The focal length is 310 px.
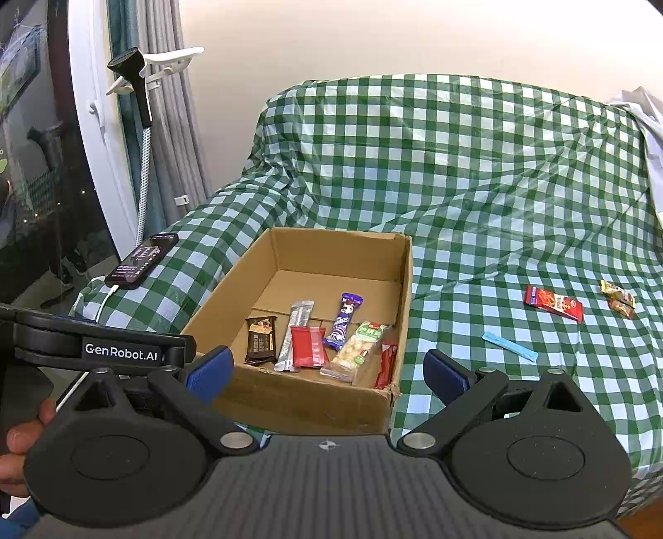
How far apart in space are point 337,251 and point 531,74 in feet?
2.604

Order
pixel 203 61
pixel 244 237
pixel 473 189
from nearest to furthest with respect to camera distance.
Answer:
pixel 244 237 < pixel 473 189 < pixel 203 61

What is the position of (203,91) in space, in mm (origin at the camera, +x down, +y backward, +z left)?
(-698, -949, 474)

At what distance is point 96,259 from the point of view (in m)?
1.146

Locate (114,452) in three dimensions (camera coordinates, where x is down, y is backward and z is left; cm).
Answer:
(3.5, -4.4, 4.3)

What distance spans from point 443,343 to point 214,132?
42.09 inches

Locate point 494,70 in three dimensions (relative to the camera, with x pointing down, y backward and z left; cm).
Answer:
(-59.7, -65.3, -48.0)

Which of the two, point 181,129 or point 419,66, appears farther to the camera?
point 181,129

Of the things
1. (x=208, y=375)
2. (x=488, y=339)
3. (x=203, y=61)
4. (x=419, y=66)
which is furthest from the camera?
(x=203, y=61)

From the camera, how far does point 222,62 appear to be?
86.5 centimetres

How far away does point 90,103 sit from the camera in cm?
73.8

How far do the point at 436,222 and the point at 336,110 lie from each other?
39.8cm

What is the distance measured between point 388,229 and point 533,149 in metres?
0.448

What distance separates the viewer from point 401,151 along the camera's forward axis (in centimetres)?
73.2

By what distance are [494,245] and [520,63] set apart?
0.576 metres

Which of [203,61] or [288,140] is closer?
[288,140]

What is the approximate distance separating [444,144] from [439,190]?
0.398ft

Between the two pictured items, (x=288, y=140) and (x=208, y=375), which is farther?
(x=288, y=140)

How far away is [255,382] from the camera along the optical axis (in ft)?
1.074

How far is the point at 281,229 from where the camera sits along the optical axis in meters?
0.603

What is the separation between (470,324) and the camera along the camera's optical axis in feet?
1.685

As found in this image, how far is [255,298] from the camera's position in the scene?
1.860 feet

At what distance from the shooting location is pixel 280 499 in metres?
0.041
